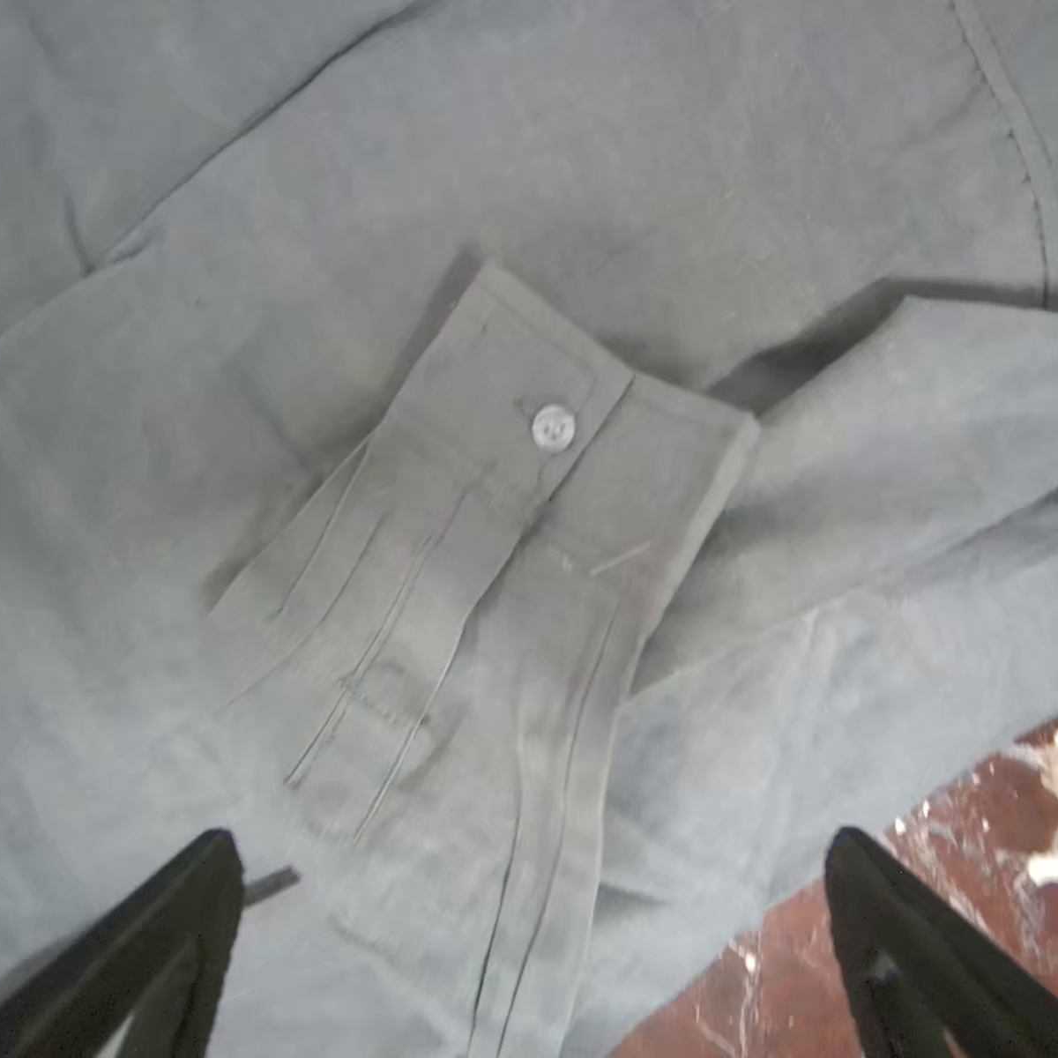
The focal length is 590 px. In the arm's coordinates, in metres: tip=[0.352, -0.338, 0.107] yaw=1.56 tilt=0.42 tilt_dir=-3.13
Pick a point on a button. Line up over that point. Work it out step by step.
Button: pixel (551, 424)
Where the gripper would land: (530, 706)
Error right in the image ≈ 0.006 m
Error up in the image ≈ 0.074 m
Image right, in the arm's axes = (cos(yaw), sin(yaw)) = (cos(1.56), sin(1.56)) = (0.011, 1.000)
Image up, in the arm's axes = (-sin(yaw), cos(yaw)) = (-1.000, 0.011)
Move = error right × image right + error up × image up = 0.006 × (0.011, 1.000) + 0.074 × (-1.000, 0.011) = (-0.074, 0.007) m
New position = tip + move = (0.352, -0.338) + (-0.074, 0.007) = (0.278, -0.331) m
Distance to move = √((-0.074)² + 0.007²) = 0.074 m
Already lined up (within 0.02 m)? 0.074 ≥ 0.02, so no
